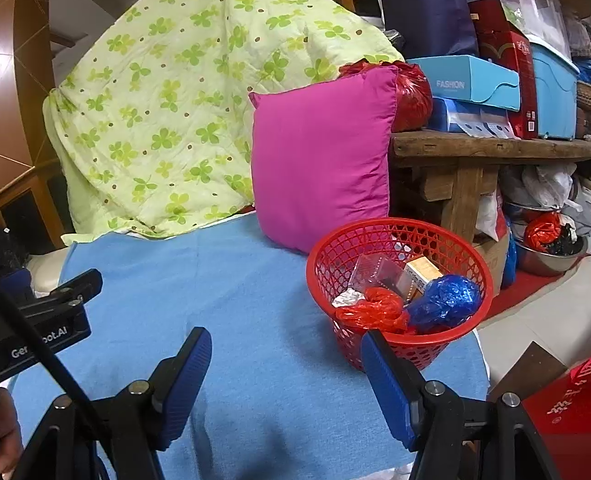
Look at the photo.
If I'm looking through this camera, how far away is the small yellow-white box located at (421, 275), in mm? 369
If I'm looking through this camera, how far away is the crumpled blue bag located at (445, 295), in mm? 259
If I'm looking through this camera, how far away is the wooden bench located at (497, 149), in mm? 510
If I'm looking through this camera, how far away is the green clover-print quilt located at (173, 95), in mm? 990
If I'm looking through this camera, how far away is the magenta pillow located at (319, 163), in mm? 480
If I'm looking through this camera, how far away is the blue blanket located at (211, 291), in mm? 552
